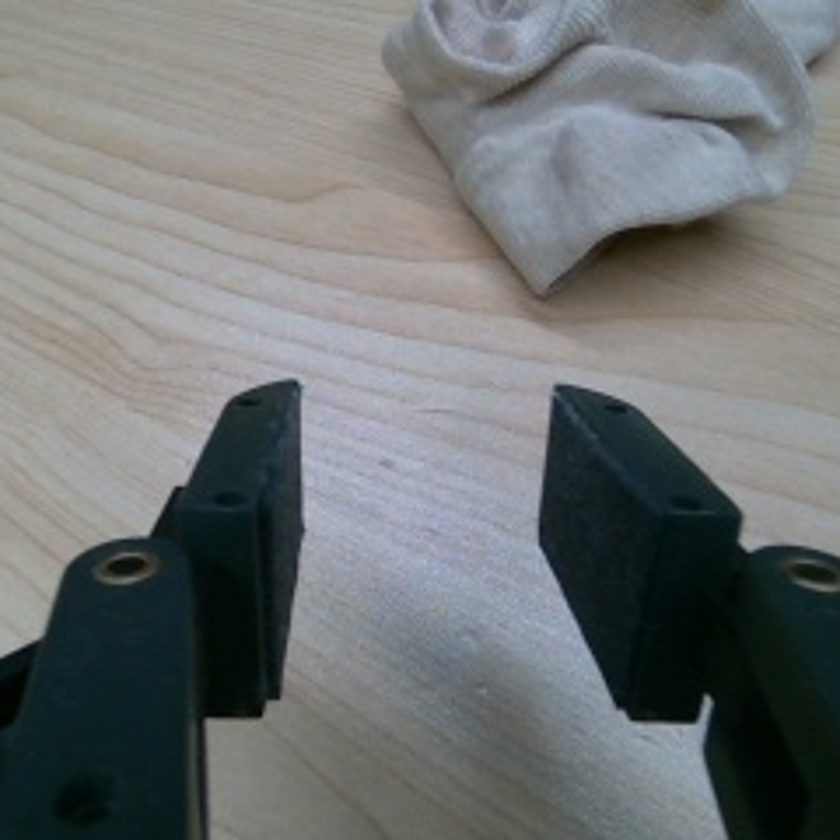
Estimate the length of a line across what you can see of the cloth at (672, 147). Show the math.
Real size ≈ 8.2 cm
Opposite edges: (439, 147), (806, 147)
Size in the image = 806 - 439 = 367 px
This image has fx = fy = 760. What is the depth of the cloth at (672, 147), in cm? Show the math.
Depth = focal length * real size / size in the image = 760 * 8.2 / 367 = 17.0 cm
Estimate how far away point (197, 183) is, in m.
0.206
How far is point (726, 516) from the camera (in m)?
0.071
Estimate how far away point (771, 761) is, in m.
0.064
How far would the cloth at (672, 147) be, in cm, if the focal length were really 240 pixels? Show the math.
Depth = focal length * real size / size in the image = 240 * 8.2 / 367 = 5.4 cm
